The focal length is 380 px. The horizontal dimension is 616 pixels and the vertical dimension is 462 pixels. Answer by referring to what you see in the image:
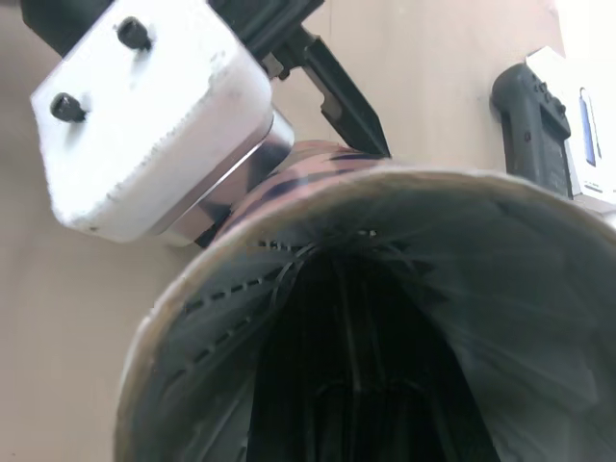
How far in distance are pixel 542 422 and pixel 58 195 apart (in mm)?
100

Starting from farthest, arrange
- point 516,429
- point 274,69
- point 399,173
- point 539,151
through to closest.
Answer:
point 539,151, point 274,69, point 516,429, point 399,173

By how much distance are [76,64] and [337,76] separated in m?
0.087

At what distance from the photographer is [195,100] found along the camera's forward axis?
61mm

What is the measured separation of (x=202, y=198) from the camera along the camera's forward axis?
0.256ft

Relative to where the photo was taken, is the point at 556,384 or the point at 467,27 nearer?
the point at 556,384

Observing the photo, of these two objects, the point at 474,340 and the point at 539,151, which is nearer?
the point at 474,340

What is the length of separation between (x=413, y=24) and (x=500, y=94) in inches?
4.23

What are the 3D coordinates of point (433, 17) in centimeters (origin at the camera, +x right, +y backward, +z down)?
(12.1, -36.3, -20.9)

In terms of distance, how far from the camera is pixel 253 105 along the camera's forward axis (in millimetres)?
67

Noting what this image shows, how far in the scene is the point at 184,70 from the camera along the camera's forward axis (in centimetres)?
6.3

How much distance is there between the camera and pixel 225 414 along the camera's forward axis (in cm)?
7.0

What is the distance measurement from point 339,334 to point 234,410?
1.09 inches

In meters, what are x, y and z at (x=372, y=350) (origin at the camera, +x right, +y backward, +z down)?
(0.010, -0.060, 0.019)

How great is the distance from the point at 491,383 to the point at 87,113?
9.8cm

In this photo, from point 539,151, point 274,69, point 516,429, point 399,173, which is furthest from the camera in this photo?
point 539,151

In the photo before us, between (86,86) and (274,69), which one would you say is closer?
(86,86)

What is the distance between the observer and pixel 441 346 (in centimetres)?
6.2

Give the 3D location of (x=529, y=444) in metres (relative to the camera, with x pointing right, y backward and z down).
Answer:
(0.041, -0.069, 0.040)

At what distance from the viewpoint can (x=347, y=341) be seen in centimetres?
6.2

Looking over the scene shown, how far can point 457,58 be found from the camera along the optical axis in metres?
0.369

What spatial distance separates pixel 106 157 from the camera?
6.8cm

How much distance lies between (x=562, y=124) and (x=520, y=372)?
37.7 centimetres
